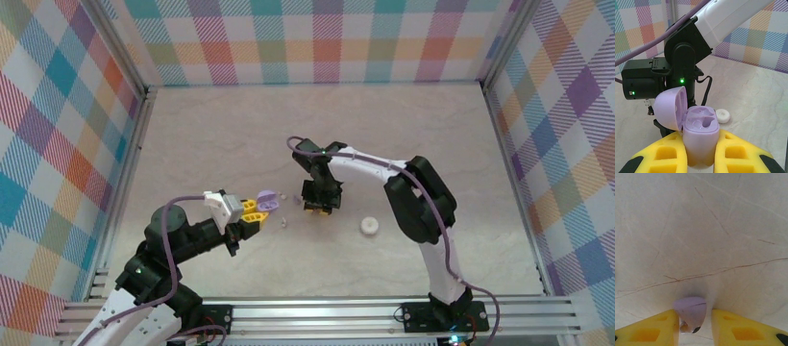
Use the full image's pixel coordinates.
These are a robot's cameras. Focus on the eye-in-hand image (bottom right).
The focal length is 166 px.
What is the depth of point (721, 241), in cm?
6.9
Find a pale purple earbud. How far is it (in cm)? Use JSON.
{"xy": [691, 312], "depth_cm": 8.4}
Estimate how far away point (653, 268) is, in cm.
8.2
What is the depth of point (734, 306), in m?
0.086
